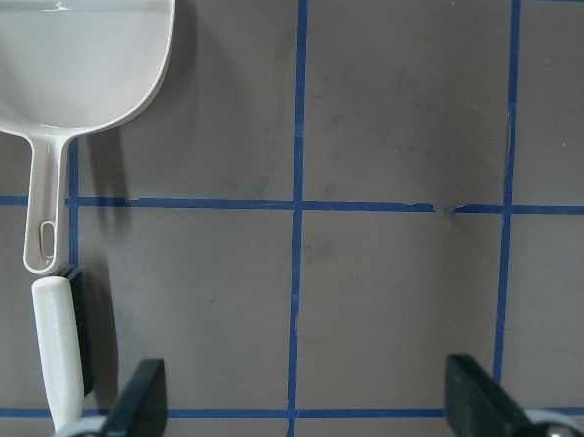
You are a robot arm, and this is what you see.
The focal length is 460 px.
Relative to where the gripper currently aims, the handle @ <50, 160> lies 22.4 centimetres left and 7.0 centimetres up.
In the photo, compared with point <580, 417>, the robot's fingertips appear higher.
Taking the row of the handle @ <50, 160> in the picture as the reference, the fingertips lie below it.
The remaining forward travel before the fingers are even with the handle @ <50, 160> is 29.1 centimetres.
